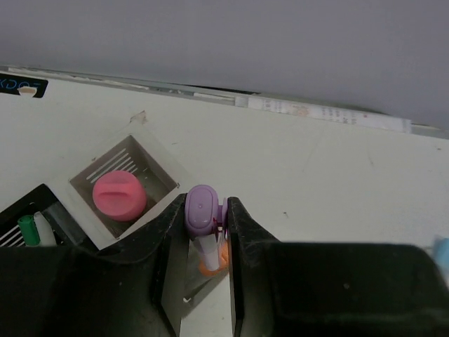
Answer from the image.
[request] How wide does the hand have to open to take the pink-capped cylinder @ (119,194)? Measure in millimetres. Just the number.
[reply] 45
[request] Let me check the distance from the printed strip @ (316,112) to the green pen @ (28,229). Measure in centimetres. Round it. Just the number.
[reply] 44
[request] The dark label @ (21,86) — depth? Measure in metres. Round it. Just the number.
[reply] 0.43
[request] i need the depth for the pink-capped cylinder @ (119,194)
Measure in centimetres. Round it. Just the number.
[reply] 23
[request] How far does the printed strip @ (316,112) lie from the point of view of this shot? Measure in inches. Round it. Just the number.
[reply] 19
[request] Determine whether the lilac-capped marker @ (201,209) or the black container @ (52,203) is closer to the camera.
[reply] lilac-capped marker
